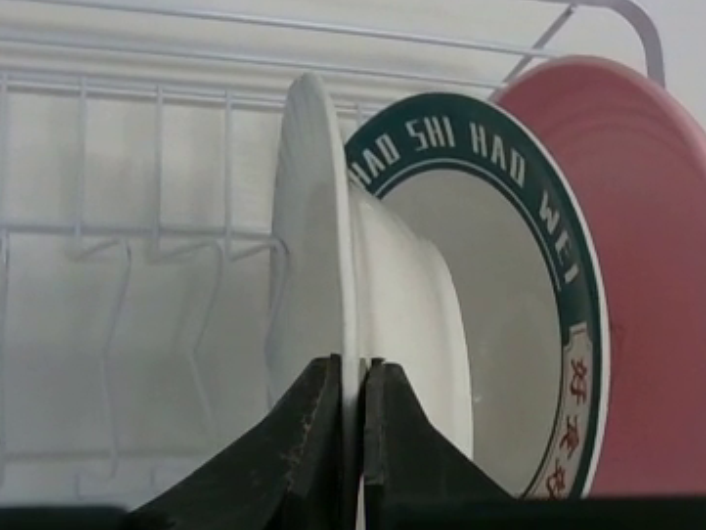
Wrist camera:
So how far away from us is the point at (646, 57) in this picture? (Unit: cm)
39.9 cm
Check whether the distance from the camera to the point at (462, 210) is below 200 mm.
No
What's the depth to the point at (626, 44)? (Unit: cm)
42.4 cm
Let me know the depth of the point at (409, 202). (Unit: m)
0.256 m
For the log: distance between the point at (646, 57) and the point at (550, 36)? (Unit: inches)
2.2 in
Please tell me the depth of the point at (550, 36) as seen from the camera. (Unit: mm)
389 mm
